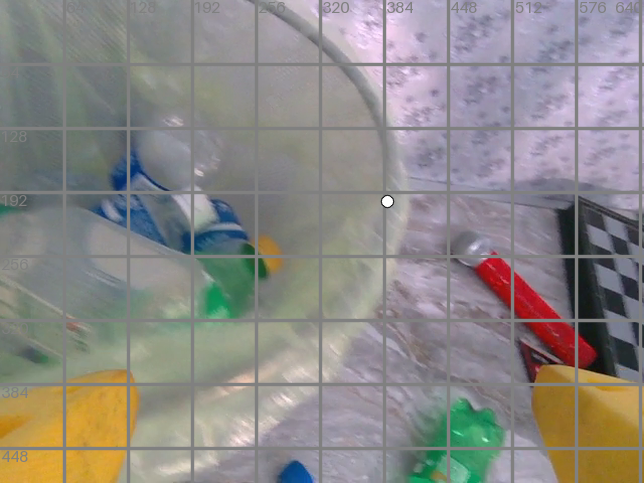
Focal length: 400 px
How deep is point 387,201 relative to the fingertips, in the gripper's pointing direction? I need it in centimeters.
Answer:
~10.9 cm.
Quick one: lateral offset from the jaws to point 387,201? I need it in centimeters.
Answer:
Right: 2.6 cm.
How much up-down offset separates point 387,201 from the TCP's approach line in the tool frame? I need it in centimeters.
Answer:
Up: 0.8 cm.
